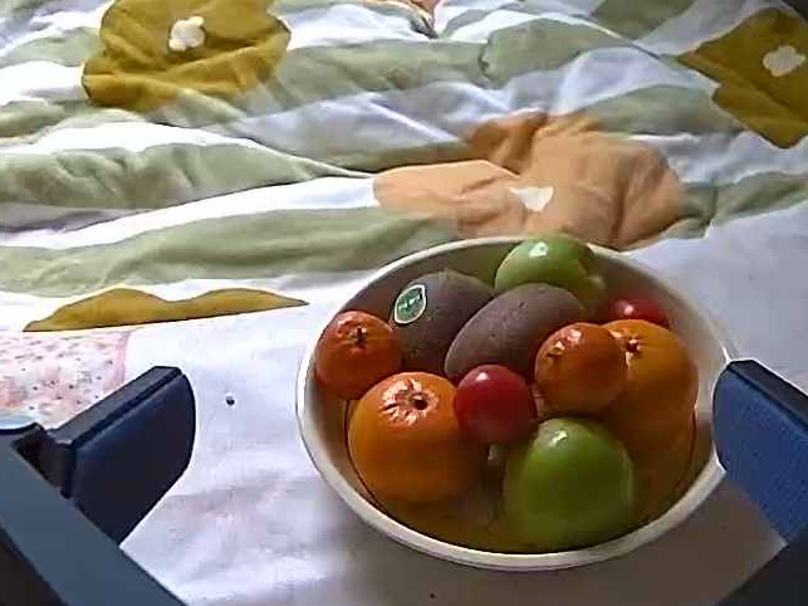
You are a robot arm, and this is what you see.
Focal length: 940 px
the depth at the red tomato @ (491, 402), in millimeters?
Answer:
Its depth is about 356 mm.
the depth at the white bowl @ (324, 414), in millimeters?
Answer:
Its depth is about 399 mm.
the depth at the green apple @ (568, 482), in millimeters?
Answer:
Its depth is about 337 mm.
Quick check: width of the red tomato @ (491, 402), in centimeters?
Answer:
Maybe 3.2 cm.
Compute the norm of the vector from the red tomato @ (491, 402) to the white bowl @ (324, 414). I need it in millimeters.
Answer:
85 mm or so.
